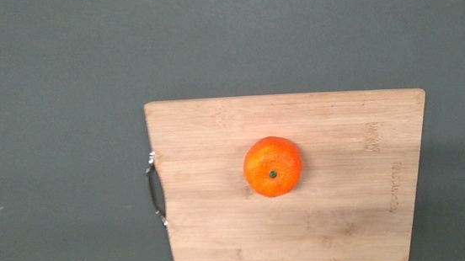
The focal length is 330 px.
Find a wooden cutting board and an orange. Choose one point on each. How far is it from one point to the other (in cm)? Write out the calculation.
Wooden cutting board: pixel (347, 215), depth ≈ 42.6 cm
Orange: pixel (272, 163), depth ≈ 35.2 cm
Difference across the image ≈ 11.7 cm
Depth difference = 42.6 - 35.2 = 7.4 cm
Distance = √(difference across the image² + depth difference²) = √(11.7² + 7.4²) = 13.8 cm
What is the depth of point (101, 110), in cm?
41.5
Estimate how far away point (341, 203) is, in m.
0.420
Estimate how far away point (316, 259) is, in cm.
45.2
